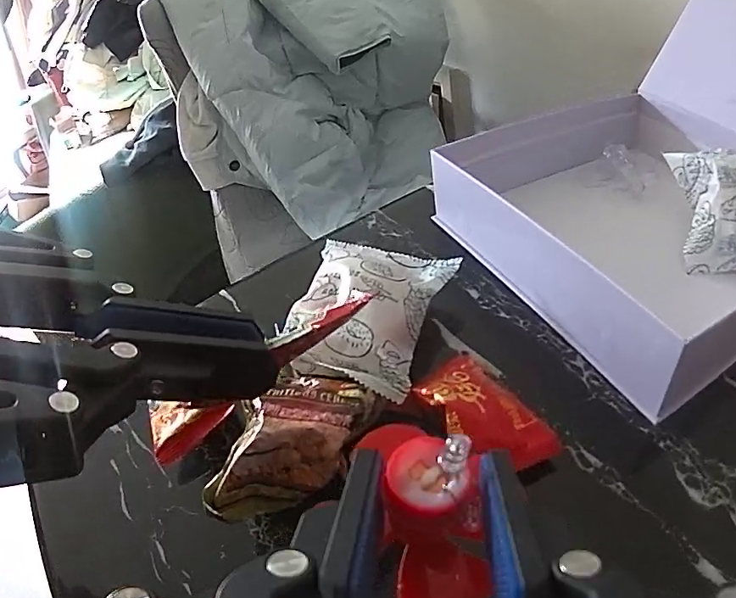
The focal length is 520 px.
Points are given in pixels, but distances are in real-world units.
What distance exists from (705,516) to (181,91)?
33.34 inches

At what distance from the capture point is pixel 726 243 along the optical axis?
27.8 centimetres

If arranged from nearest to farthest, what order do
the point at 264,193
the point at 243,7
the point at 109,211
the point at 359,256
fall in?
the point at 359,256
the point at 243,7
the point at 264,193
the point at 109,211

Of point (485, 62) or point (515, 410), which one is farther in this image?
point (485, 62)

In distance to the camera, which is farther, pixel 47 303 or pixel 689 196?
pixel 689 196

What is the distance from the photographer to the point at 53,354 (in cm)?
11.0

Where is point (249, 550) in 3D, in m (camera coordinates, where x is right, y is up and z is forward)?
(-0.058, -0.116, 0.220)

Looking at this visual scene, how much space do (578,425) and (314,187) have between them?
2.018 ft

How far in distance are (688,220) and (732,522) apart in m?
0.240

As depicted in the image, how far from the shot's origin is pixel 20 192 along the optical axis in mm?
2100

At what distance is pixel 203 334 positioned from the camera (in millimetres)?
154

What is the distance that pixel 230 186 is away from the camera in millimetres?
834

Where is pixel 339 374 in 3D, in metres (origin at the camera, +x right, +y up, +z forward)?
(-0.015, -0.039, 0.272)

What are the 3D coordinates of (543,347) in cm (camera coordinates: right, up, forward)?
(9.8, -2.7, 28.0)

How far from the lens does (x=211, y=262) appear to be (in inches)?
43.54

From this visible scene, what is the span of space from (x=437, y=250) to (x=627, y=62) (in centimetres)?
49.2

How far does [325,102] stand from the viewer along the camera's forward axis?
0.804 metres

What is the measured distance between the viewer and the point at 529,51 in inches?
29.65

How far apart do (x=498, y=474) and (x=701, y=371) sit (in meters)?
0.184

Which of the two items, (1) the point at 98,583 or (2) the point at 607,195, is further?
(2) the point at 607,195

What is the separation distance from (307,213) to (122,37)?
5.370ft

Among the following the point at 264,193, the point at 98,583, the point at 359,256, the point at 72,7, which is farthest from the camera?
the point at 72,7

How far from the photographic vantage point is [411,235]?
14.97 inches
